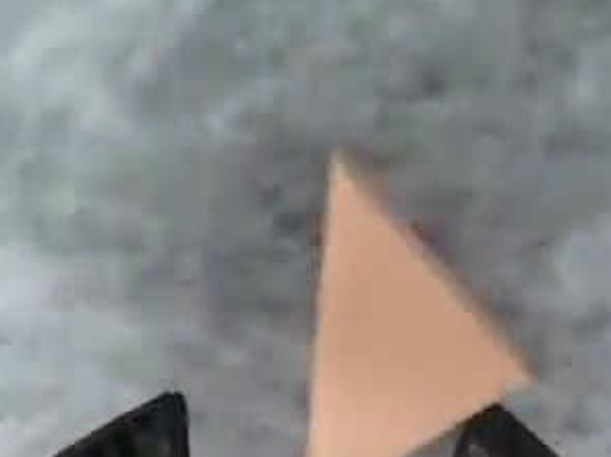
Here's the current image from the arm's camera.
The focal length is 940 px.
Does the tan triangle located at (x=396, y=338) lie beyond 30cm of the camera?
no

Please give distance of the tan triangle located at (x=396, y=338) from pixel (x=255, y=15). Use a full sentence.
Taking depth into account, the tan triangle located at (x=396, y=338) and pixel (x=255, y=15) are 4.2cm apart.

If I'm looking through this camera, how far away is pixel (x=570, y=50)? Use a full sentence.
The distance from the camera to pixel (x=570, y=50) is 10.5cm.

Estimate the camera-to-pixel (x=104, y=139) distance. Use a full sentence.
The estimated depth of pixel (x=104, y=139) from the camera is 10.8cm.

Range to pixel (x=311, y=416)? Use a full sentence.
Seen from the camera, pixel (x=311, y=416) lies at a depth of 12.3cm.

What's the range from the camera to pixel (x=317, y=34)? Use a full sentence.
Pixel (x=317, y=34) appears at a camera distance of 10.4cm.

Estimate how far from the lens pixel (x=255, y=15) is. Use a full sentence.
From the viewpoint of this photo, pixel (x=255, y=15) is 10.3cm away.

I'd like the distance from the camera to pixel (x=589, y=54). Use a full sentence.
The z-distance from the camera to pixel (x=589, y=54) is 10.6cm.

